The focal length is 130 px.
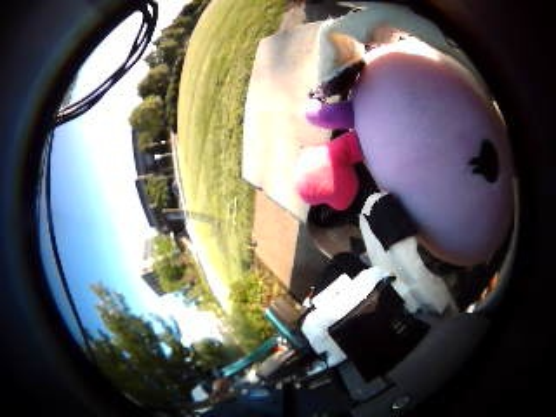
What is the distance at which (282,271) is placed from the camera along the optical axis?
5.450 feet

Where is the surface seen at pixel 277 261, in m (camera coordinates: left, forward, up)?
(-0.011, 1.680, -0.753)

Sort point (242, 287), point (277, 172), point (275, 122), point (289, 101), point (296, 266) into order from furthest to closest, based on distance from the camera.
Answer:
point (242, 287)
point (296, 266)
point (277, 172)
point (275, 122)
point (289, 101)

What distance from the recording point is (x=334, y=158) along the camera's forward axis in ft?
0.48

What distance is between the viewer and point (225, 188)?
90.83 inches

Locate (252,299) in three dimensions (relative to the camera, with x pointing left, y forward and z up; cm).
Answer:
(35.6, 171.1, -143.0)

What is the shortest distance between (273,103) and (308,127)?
15.3 centimetres

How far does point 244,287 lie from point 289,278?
2.660 feet

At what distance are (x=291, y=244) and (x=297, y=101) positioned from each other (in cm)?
128.0

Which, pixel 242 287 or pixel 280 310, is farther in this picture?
pixel 242 287

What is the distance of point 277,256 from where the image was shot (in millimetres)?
1639

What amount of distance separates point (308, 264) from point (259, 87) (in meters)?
1.41

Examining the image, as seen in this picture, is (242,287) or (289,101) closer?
(289,101)

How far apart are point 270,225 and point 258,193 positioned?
1.307 ft

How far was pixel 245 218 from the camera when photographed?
77.78 inches

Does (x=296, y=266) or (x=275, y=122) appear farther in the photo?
(x=296, y=266)

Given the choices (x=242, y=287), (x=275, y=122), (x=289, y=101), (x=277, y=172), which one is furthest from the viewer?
(x=242, y=287)

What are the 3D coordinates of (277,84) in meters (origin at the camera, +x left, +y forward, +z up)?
(-0.002, 0.300, 0.357)

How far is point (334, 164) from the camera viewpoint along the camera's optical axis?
14.6 cm

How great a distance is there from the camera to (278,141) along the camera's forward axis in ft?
1.21

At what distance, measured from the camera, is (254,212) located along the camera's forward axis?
1742mm

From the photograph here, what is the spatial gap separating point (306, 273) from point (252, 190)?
1.16 metres

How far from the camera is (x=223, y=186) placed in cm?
236.7
